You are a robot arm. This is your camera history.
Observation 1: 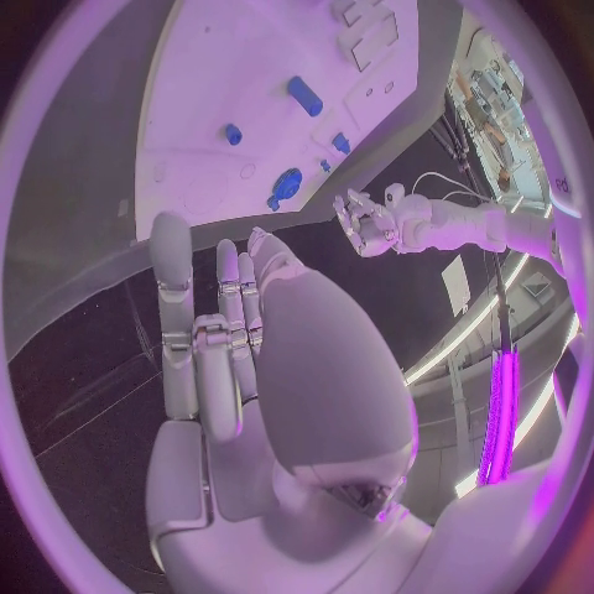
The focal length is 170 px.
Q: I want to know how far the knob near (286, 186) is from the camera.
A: 27.2cm
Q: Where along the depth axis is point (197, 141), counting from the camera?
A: 12.2cm
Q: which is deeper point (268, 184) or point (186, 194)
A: point (268, 184)
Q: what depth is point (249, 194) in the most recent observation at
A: 25.5cm
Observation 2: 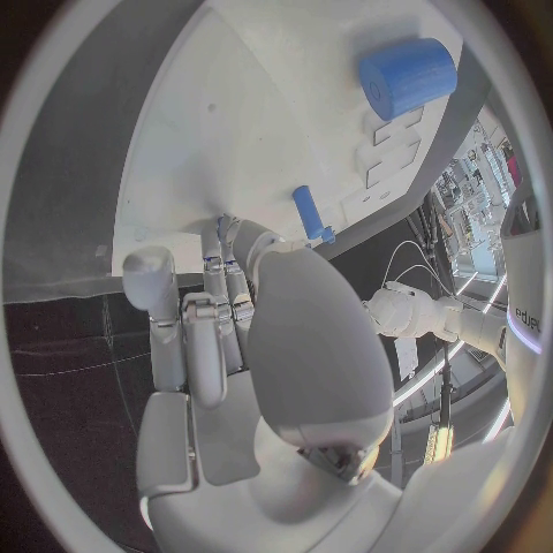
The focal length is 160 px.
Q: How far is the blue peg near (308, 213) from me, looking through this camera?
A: 12.7cm
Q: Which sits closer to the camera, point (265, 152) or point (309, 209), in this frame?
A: point (265, 152)
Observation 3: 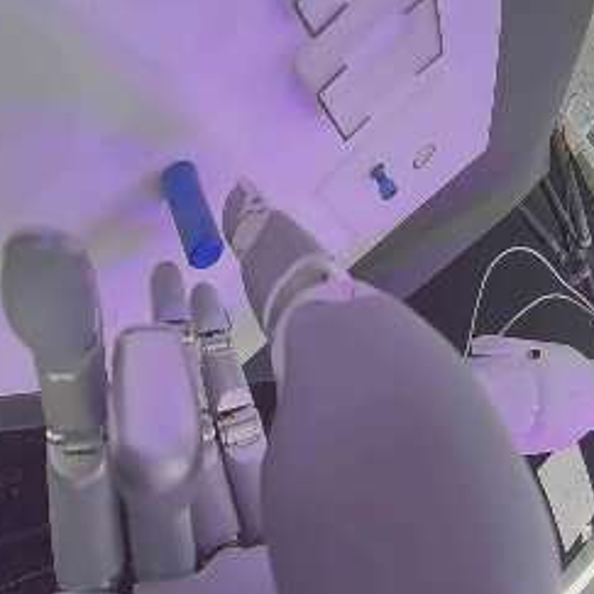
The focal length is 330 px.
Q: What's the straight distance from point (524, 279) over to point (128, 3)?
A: 79.6cm
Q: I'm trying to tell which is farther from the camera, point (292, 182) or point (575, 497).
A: point (575, 497)
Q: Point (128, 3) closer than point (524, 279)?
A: yep
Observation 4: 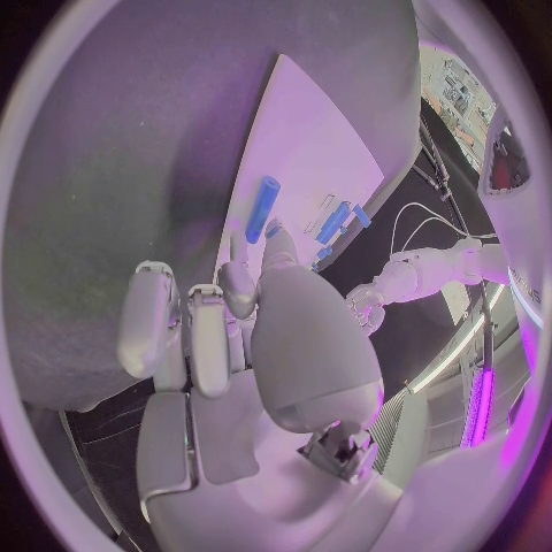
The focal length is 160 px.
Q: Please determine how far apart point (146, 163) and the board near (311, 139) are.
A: 11.2cm
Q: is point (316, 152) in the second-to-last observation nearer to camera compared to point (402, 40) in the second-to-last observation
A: nope
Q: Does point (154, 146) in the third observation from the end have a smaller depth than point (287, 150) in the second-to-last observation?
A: yep
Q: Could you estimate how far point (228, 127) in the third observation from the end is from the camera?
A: 7.2cm
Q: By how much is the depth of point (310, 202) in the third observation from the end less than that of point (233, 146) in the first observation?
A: 2.8cm
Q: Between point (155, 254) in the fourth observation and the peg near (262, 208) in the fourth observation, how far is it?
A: 8.5cm
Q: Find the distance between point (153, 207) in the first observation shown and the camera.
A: 14.4cm
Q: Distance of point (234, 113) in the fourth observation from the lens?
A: 6.3cm
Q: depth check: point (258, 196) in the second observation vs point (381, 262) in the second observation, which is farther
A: point (381, 262) in the second observation
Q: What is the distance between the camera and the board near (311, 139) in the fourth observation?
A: 10.2cm
